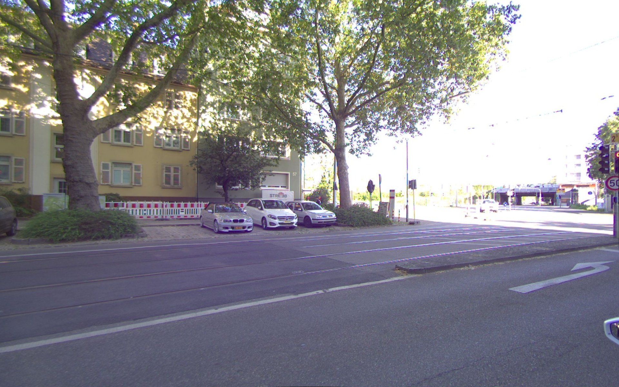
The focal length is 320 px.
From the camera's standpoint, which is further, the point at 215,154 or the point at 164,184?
the point at 215,154

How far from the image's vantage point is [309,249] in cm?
879

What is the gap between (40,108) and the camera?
2090cm

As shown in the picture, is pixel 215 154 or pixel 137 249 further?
pixel 215 154

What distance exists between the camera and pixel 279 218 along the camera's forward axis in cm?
1605

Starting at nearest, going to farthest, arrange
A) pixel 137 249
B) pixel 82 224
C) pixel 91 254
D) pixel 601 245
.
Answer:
pixel 91 254 → pixel 137 249 → pixel 601 245 → pixel 82 224

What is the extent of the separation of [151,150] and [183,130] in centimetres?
295

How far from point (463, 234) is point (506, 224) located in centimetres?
748

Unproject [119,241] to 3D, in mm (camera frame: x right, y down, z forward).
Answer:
(-6592, 1499, 10890)

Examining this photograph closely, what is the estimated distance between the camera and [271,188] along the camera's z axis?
28.9m

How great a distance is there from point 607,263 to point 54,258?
41.8ft

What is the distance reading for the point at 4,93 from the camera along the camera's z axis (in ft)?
66.0

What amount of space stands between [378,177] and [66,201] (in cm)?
1622

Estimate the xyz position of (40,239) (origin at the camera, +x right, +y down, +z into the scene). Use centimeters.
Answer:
(-925, 143, 1082)

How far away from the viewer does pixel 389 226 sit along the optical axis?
56.7 feet

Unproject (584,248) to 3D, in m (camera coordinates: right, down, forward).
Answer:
(8.15, 1.51, 9.48)

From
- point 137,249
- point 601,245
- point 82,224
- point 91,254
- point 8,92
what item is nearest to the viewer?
point 91,254

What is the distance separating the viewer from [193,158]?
26430mm

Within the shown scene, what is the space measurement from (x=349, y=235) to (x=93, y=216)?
9.79 meters

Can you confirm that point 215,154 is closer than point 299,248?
No

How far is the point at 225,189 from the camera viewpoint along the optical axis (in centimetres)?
2481

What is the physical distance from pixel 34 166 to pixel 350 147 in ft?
71.3

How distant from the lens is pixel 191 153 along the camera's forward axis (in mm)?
22205
